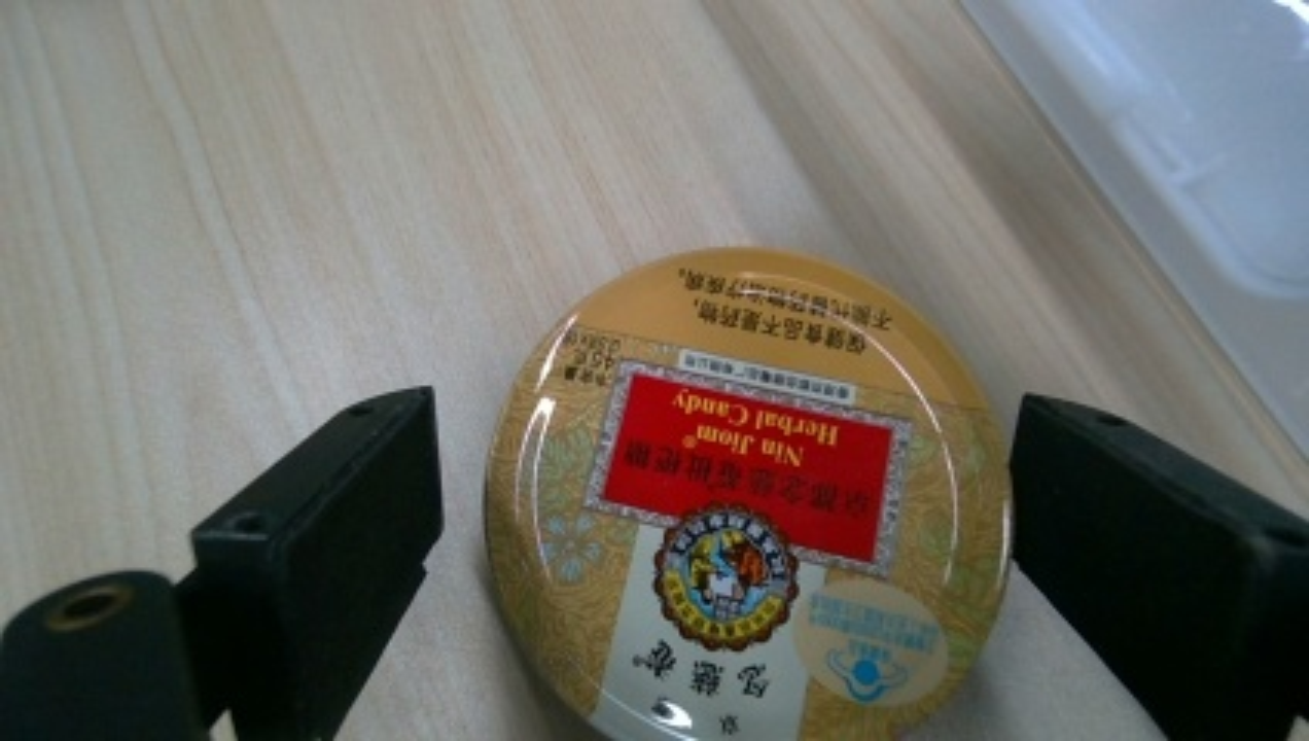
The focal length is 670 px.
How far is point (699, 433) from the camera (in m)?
0.092
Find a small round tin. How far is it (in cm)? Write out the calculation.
Pixel: (748, 473)
Endpoints: (486, 492), (1007, 492)
Size in pixels = 1007 - 486 = 521 px
Physical size ≈ 7.0 cm
Distance = focal length × physical size / size in pixels = 670 × 7.0 / 521 = 9.0 cm
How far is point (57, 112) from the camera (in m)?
0.139
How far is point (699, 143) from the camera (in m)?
0.130
